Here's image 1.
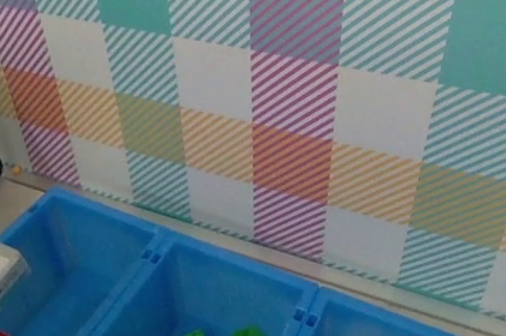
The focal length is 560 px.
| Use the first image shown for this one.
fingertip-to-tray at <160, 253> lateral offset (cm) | 7 left |
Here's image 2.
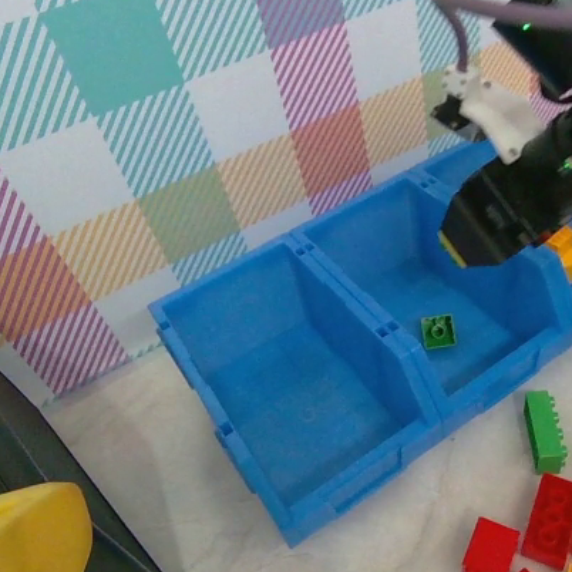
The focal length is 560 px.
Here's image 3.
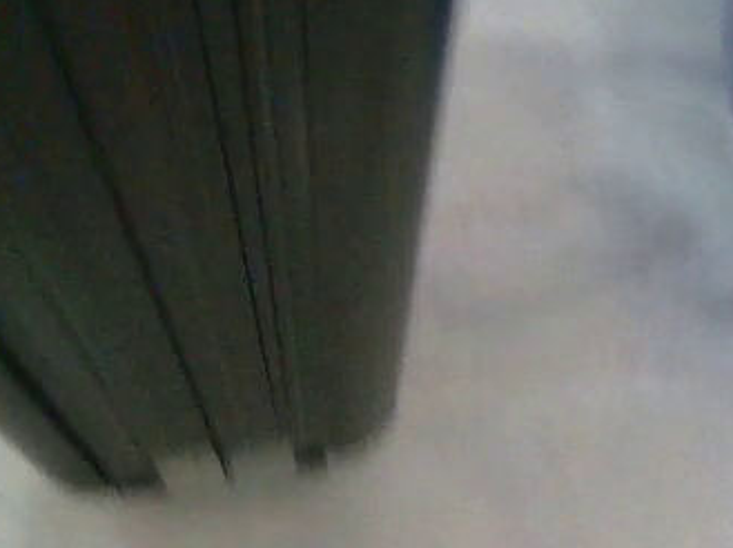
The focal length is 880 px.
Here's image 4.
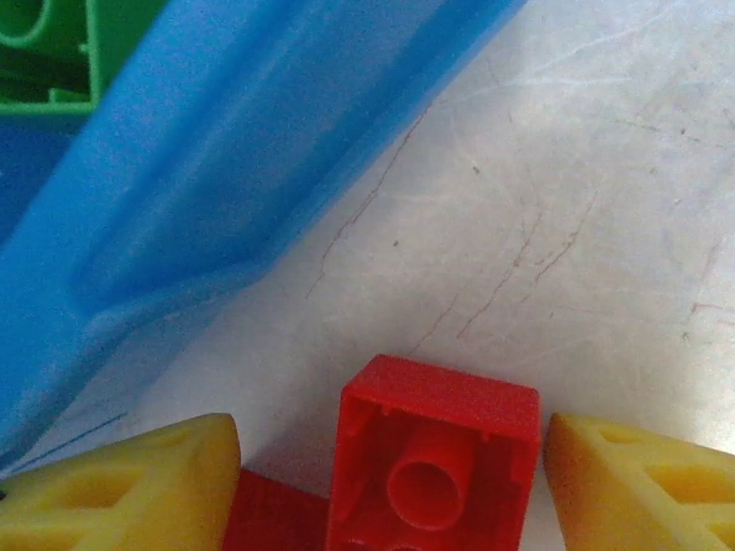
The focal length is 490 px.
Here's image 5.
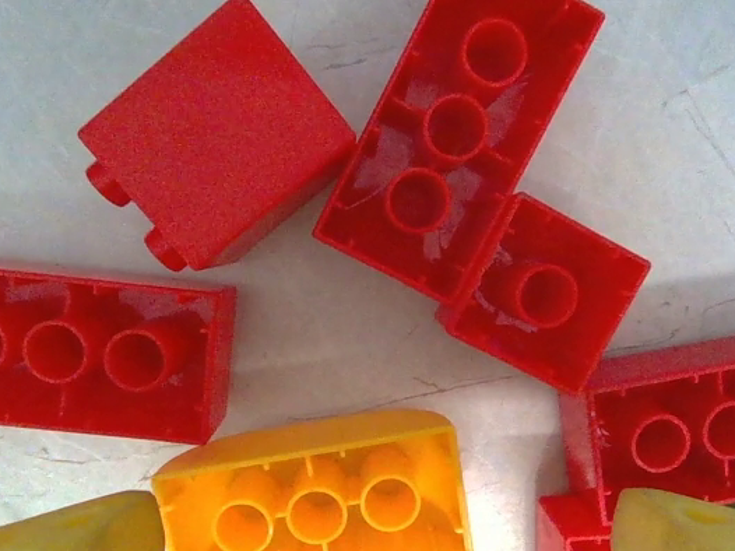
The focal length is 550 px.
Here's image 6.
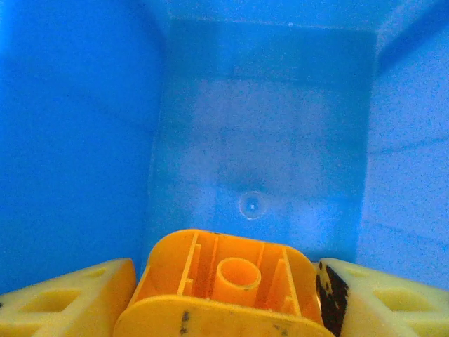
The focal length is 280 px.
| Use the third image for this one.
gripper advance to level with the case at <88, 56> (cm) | 1 |
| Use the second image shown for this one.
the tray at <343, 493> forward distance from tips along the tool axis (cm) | 26 |
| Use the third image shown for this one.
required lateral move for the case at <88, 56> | left |
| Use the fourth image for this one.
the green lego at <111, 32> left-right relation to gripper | left |
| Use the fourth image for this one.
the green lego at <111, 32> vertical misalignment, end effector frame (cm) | 7 up |
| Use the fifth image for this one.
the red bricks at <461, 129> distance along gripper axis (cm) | 5 |
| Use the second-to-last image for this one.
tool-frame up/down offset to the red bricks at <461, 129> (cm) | 6 up |
